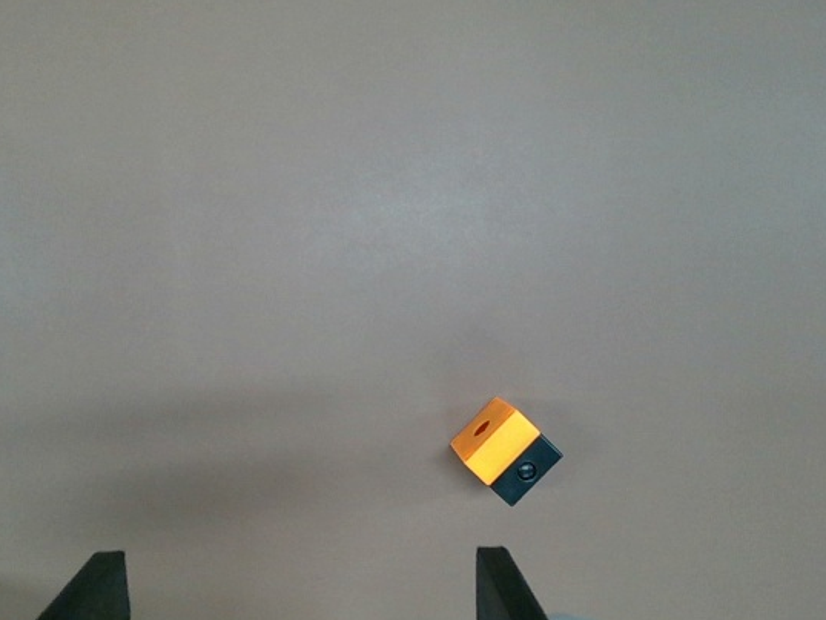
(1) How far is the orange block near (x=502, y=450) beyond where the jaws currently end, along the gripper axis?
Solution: I'd say 38.7 cm.
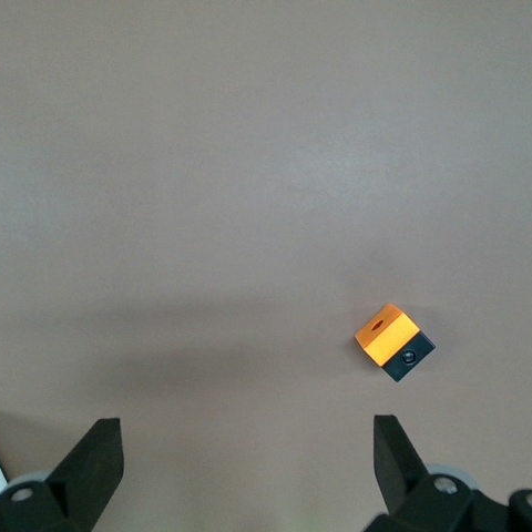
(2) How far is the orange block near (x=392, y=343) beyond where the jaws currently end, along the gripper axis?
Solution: I'd say 38.7 cm.
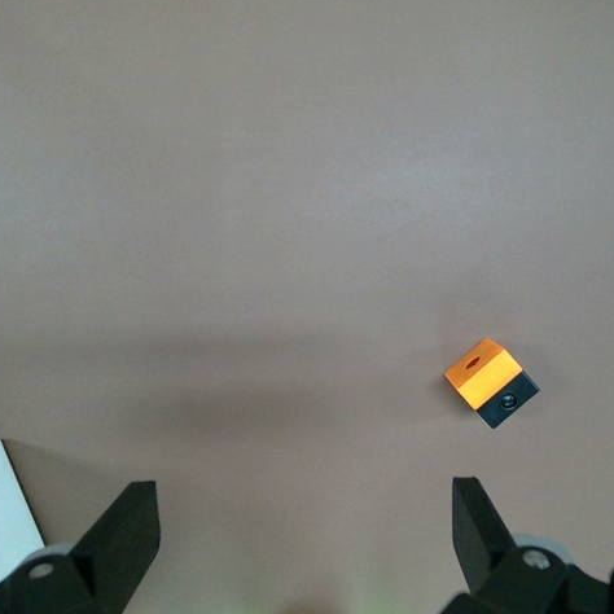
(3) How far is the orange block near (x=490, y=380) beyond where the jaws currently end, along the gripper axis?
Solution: I'd say 39.4 cm.
